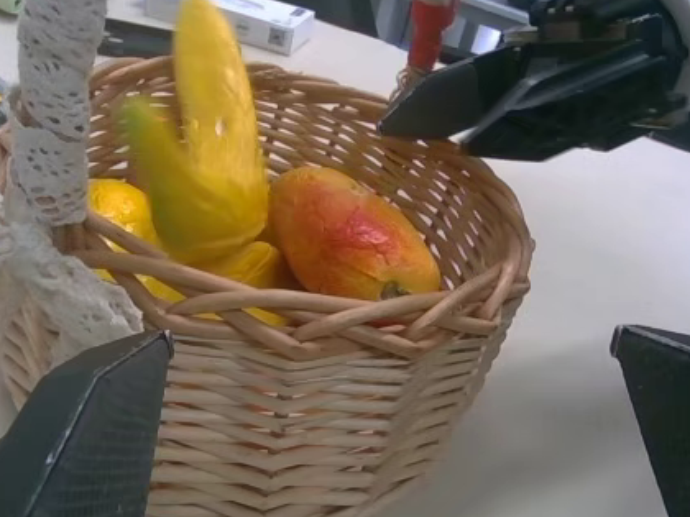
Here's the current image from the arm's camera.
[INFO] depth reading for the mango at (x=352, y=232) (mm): 228
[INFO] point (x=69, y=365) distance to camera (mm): 78
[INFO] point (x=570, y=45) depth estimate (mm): 245
